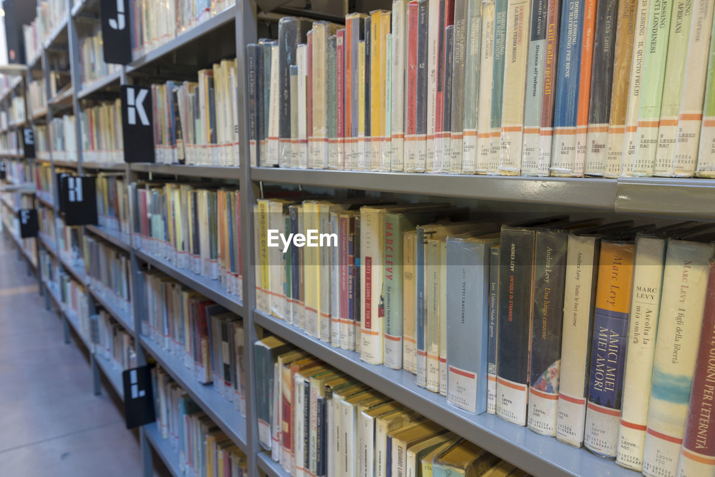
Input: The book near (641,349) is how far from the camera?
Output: 55.2 cm
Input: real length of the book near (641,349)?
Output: 21.5 cm
